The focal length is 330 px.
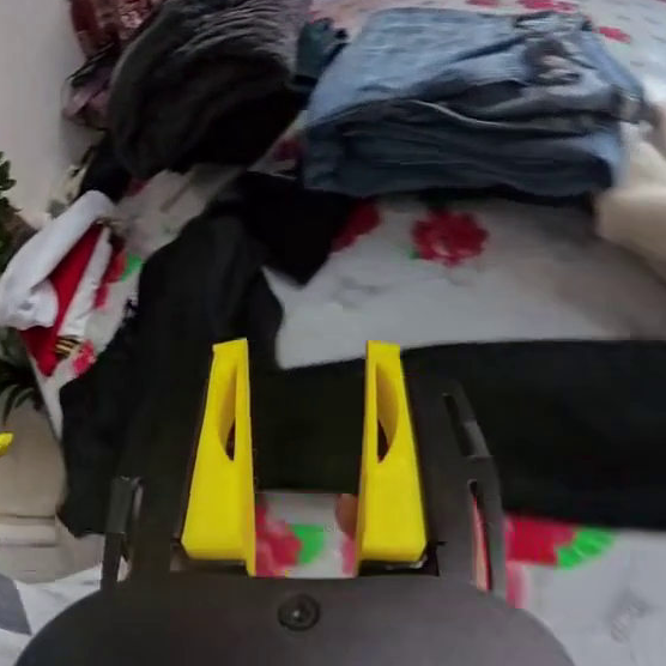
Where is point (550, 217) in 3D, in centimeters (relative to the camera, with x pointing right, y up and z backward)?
(24.7, 13.0, -32.9)

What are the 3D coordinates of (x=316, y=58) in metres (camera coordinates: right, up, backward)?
(-0.009, 0.410, -0.409)

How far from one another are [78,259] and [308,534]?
0.68m

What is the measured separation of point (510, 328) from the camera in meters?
0.31

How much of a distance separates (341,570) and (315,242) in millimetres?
375

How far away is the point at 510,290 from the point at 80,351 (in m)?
0.74

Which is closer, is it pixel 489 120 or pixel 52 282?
pixel 489 120

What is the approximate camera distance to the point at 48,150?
90.3cm

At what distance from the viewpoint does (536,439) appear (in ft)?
0.83

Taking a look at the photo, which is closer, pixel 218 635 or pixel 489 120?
pixel 218 635

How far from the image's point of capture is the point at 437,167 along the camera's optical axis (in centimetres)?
34.0

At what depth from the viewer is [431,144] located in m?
0.32

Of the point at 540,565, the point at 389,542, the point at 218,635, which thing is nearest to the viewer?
the point at 218,635

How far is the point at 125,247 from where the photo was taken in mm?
640

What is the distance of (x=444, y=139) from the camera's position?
0.31 metres

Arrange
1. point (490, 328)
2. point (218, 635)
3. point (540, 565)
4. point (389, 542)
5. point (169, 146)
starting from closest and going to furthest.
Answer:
point (218, 635) → point (389, 542) → point (540, 565) → point (490, 328) → point (169, 146)

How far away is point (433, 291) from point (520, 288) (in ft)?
0.30

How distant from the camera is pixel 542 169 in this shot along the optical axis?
0.27 m

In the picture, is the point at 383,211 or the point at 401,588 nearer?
the point at 401,588

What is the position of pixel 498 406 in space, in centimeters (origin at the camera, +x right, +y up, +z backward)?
(14.7, -6.2, -27.5)

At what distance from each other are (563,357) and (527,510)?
5.40 inches

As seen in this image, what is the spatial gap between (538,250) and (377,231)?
0.19 m

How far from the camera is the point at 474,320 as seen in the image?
32.3 cm
